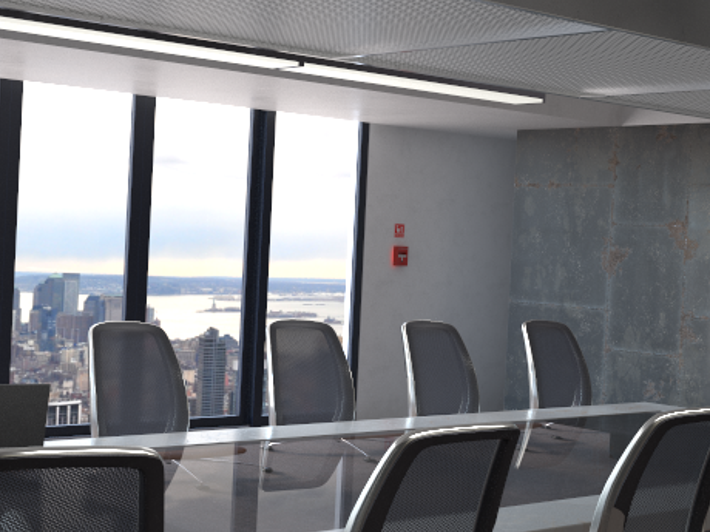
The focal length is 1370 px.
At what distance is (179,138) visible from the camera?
33.8 ft

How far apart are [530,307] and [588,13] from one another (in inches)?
279

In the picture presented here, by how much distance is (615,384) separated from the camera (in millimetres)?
10871

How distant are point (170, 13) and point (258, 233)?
623 cm

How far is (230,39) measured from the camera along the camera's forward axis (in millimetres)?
5184

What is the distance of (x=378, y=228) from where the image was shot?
1173 cm

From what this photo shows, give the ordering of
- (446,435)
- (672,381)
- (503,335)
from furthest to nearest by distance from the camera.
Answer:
(503,335) > (672,381) > (446,435)

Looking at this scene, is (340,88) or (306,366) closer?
(306,366)

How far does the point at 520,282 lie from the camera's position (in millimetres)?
11523

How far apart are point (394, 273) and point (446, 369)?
15.9ft

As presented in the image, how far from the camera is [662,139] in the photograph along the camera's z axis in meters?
10.6

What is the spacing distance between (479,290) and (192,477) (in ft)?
27.3

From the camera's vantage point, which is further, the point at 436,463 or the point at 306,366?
the point at 306,366

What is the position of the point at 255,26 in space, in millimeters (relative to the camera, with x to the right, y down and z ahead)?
(-358, -862, 4912)

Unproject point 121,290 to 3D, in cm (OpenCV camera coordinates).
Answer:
(-172, 18, 999)

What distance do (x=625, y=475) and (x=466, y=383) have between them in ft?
11.2

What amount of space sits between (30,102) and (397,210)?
145 inches

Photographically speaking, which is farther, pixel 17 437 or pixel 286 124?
pixel 286 124

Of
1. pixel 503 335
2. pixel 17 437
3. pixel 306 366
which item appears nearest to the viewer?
pixel 17 437

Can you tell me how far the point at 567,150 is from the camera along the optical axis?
11221 mm

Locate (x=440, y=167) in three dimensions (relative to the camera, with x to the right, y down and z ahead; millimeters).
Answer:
(743, -871, 12228)

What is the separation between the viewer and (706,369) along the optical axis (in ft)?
33.9

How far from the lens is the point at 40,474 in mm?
2508
